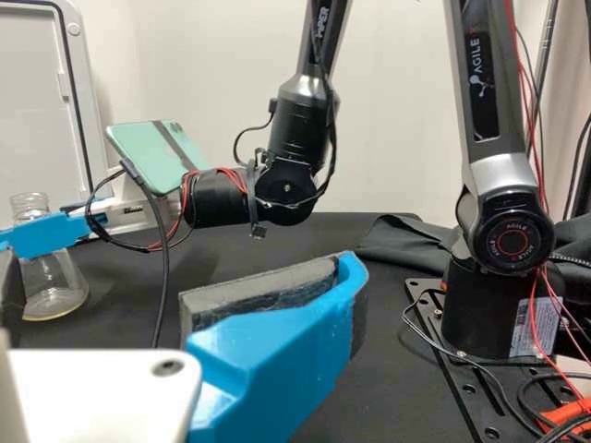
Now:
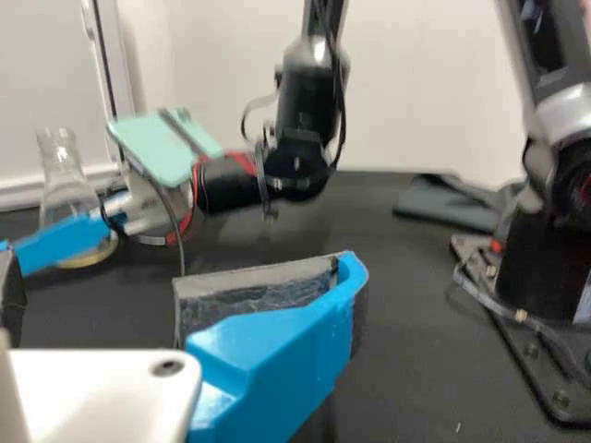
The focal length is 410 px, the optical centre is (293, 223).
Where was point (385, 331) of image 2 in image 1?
[339, 373]
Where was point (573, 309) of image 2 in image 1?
[508, 348]
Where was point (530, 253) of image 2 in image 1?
[465, 296]
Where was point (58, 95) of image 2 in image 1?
[33, 151]
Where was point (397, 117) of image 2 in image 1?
[358, 164]
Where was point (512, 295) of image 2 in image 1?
[455, 334]
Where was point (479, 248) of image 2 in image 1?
[429, 290]
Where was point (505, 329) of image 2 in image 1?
[447, 366]
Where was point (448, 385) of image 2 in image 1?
[393, 423]
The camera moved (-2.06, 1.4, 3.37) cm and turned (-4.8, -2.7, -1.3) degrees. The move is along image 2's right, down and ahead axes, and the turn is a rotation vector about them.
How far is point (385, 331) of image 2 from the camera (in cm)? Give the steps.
Same point in image 1: (339, 373)
Lens distortion: small
Without the rotation = (339, 373) rotated by (4.8, 2.7, 1.3) degrees = (354, 337)
Disparity in x = 354 − 385 = -31 px
Pixels from centre = 354 − 293 = 61 px
Depth = (focal length × move right − pixels from centre × move ahead) / disparity = (410 × (-2.06) − 61 × 3.37) / (-31) = (-844.6 − 205.57) / (-31) = -1050.17 / (-31) = 33.9 cm
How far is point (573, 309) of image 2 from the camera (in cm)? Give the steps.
Same point in image 1: (508, 348)
Lens distortion: small
Without the rotation = (508, 348) rotated by (4.8, 2.7, 1.3) degrees = (526, 319)
Disparity in x = 526 − 573 = -47 px
Pixels from centre = 526 − 293 = 233 px
Depth = (focal length × move right − pixels from centre × move ahead) / disparity = (410 × (-2.06) − 233 × 3.37) / (-47) = (-844.6 − 785.21) / (-47) = -1629.81 / (-47) = 34.7 cm
